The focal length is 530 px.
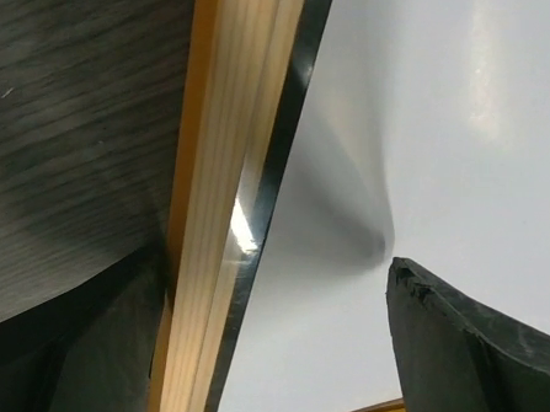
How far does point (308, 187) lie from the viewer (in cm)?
14.1

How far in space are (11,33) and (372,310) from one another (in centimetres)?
13.9

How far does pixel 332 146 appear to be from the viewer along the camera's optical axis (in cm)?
13.5

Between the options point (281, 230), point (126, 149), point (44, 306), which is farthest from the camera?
point (281, 230)

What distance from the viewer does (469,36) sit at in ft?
0.409

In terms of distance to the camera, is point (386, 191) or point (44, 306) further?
point (386, 191)

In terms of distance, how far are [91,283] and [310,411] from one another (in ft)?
0.443

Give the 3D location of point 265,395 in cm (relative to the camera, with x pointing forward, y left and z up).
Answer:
(20.0, 0.4, -7.1)

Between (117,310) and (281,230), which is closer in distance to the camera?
(117,310)

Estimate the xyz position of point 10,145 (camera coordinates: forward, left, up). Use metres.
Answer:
(0.116, 0.058, 0.013)

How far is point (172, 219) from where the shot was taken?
0.140 meters

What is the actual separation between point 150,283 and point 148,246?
0.034 feet

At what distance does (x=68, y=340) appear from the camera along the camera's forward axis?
3.52 inches

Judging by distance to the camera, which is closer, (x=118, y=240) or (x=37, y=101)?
(x=37, y=101)

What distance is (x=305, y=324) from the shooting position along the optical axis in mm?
180

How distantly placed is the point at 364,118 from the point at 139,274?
0.221 ft

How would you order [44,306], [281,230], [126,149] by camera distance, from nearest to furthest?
[44,306] < [126,149] < [281,230]

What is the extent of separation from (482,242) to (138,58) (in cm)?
12.7

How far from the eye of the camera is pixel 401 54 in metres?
0.123

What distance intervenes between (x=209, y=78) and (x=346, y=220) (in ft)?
0.207

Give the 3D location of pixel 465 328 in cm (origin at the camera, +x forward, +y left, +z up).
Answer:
(9.0, -3.3, -2.1)

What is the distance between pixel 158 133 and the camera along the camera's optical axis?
0.124m

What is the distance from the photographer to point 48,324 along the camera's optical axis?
90mm
